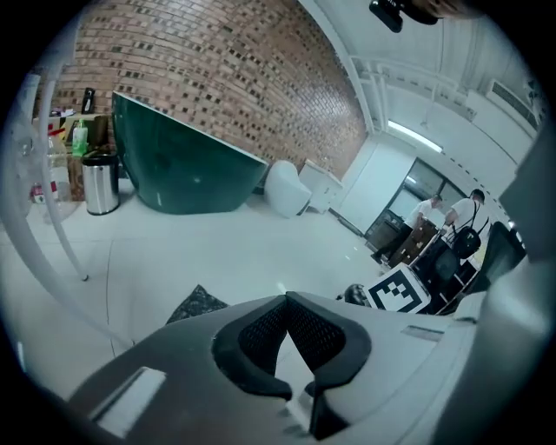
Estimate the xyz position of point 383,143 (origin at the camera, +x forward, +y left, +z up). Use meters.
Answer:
(2.583, -2.667, 2.109)

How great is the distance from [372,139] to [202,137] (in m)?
4.032

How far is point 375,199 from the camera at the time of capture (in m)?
2.896

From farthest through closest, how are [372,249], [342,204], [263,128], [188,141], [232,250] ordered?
[342,204] > [372,249] > [263,128] > [232,250] > [188,141]

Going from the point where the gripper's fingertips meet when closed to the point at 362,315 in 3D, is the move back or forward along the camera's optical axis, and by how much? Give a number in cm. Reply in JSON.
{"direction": "back", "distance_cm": 4.7}

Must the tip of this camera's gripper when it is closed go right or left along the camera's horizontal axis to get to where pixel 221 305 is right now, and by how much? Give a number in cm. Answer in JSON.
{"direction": "left", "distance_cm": 25.4}

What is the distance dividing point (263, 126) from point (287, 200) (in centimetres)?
90.6

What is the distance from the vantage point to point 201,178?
2.299 ft

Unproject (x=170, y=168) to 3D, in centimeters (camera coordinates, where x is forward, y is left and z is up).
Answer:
(53.5, 57.6, 29.5)

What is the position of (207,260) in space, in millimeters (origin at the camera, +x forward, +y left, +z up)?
(637, 396, -192)

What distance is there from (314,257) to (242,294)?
789mm

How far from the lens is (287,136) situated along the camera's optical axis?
1544 mm

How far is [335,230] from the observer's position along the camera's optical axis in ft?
7.784

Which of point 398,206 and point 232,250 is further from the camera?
point 398,206

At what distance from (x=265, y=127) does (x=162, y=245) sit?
1.500 m

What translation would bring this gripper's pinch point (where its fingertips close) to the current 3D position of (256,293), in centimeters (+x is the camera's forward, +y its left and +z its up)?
(51.6, 13.4, -30.2)

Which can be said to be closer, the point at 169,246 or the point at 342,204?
the point at 169,246

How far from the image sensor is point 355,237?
109.51 inches

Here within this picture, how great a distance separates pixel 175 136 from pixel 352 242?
105.35 inches

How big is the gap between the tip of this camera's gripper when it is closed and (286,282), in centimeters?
74.3

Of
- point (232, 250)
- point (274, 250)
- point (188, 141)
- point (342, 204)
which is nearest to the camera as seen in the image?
point (188, 141)

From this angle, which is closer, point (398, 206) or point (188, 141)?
point (188, 141)

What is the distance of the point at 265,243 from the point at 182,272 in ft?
2.032

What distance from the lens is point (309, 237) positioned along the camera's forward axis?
152.4 cm

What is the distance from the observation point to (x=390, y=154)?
2526 millimetres

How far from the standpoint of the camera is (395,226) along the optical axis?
2.079 m

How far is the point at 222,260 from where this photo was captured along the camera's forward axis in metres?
0.694
